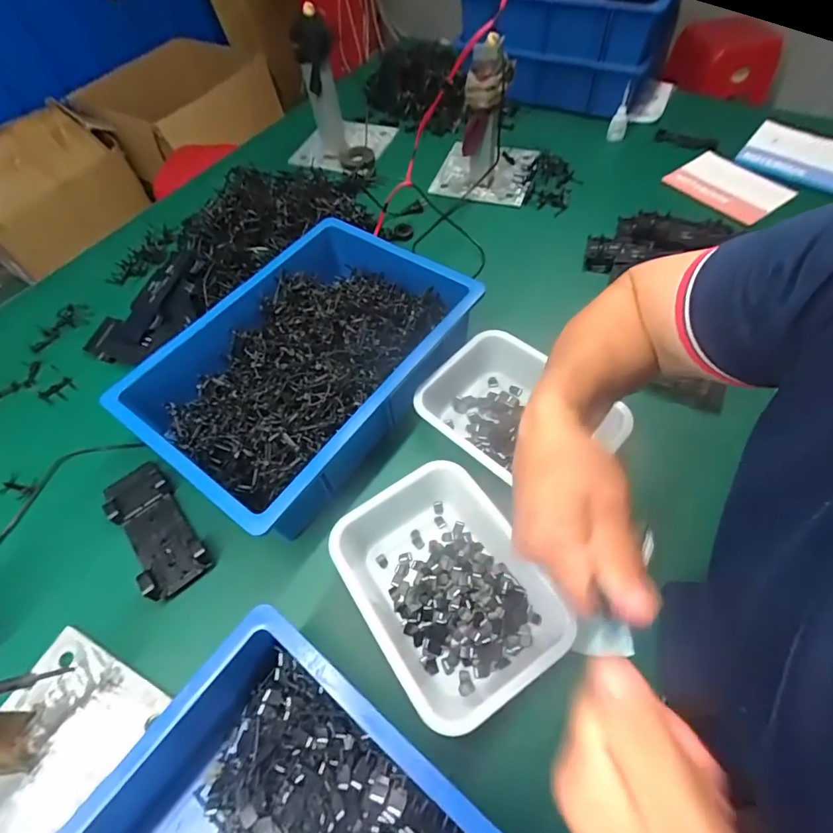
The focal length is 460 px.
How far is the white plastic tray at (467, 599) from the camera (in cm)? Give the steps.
Opposite edges: (377, 494), (513, 699)
True size ≈ 28.1 cm
Size in pixels = √((513 - 377)² + (699 - 494)²) = 246 px
Depth = focal length × true size / size in pixels = 460 × 28.1 / 246 = 52.5 cm
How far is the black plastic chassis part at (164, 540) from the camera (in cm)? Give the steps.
Opposite edges: (122, 477), (185, 588)
True size ≈ 16.6 cm
Size in pixels = √((185 - 122)² + (588 - 477)²) = 128 px
Depth = focal length × true size / size in pixels = 460 × 16.6 / 128 = 59.7 cm
